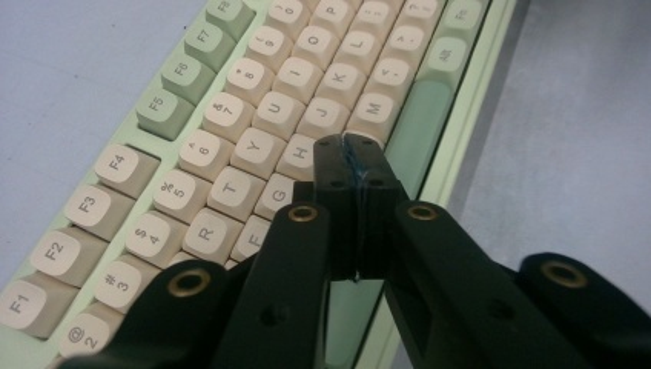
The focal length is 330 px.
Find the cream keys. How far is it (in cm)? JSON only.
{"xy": [254, 145], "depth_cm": 13.3}
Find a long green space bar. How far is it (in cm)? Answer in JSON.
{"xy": [418, 122], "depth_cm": 13.1}
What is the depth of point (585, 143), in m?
0.148
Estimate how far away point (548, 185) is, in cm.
14.3
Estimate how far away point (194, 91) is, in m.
0.143
